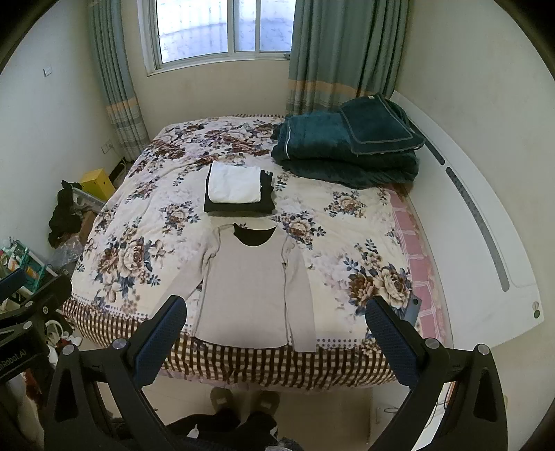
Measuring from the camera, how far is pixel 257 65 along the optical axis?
125.9cm

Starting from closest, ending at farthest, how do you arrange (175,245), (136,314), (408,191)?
1. (136,314)
2. (175,245)
3. (408,191)

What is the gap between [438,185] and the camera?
0.813 meters

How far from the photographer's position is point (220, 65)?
1249mm

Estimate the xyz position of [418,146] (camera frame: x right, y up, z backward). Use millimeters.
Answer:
(650, 395, -742)

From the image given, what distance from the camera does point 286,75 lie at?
4.332 feet

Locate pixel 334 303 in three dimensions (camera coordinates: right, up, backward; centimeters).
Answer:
(19.4, -22.3, -64.4)

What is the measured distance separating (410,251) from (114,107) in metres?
2.491

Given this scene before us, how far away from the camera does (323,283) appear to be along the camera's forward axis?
2.260 feet

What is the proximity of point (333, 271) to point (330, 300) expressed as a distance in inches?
4.43

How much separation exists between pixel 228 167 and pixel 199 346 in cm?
66.9

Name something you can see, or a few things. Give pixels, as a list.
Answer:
- white headboard (486,226)

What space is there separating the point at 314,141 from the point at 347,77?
0.857 m

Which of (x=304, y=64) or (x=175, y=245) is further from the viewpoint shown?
(x=304, y=64)

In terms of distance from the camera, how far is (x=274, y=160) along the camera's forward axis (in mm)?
1115

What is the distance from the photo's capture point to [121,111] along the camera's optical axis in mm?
1337

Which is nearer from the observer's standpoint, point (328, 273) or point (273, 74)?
point (328, 273)

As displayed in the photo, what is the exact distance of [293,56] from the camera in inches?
43.81
